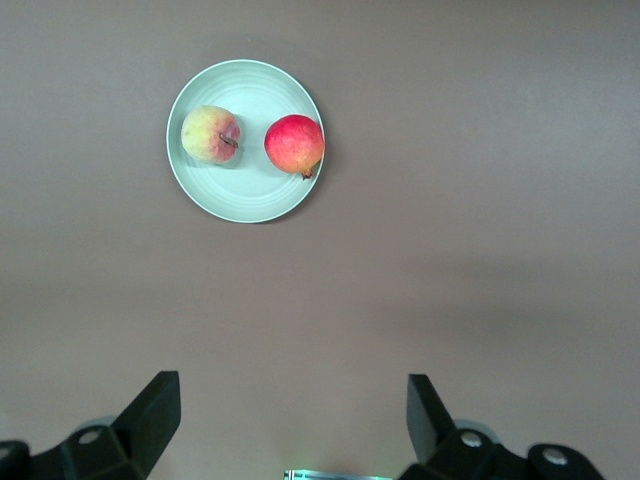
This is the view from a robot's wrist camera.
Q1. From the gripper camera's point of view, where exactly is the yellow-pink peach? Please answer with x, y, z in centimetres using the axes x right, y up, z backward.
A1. (-14.9, 14.3, -51.2)

